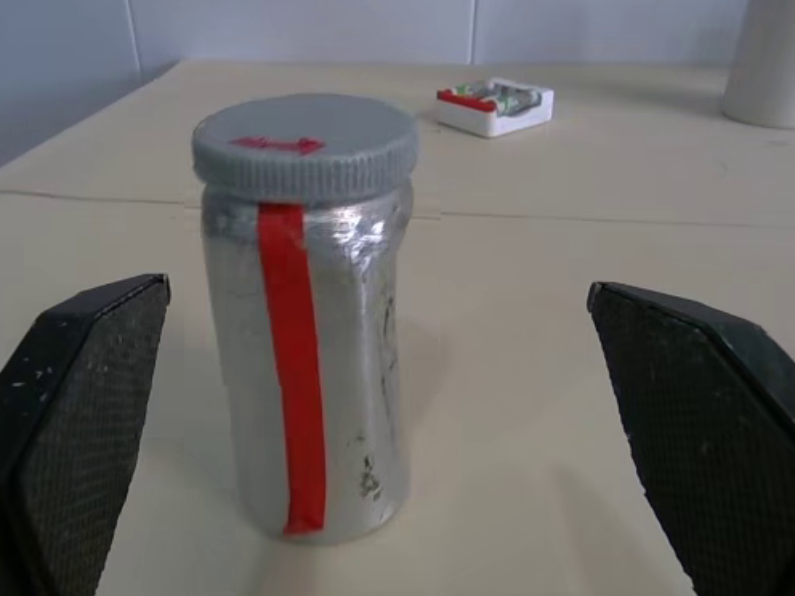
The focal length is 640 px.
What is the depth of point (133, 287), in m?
0.090
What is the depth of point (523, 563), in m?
0.145
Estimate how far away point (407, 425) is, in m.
0.182
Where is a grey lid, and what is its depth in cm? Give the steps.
Pixel: (322, 149)
Edges: (193, 149), (417, 149)
Apparent span = 417 - 193 = 224 px
Physical span: about 4.4 cm
Depth = focal length * physical span / apparent span = 640 * 4.4 / 224 = 12.6 cm
